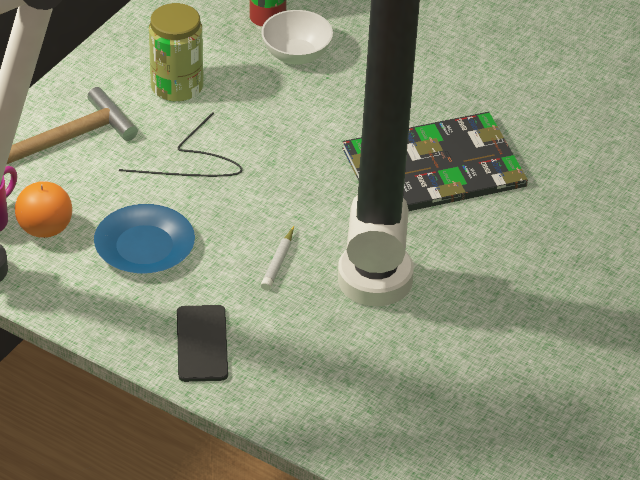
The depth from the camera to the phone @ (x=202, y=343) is 3.50 m.
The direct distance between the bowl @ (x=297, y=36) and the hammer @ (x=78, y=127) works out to 0.41 m.
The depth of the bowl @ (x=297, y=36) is 4.00 m.
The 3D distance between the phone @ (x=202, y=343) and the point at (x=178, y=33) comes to 0.55 m.
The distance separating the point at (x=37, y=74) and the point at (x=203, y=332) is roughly 0.99 m.
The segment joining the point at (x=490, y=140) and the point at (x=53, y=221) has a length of 0.69 m.
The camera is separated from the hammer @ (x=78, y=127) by 3.80 m.
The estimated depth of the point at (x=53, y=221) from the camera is 3.61 m.
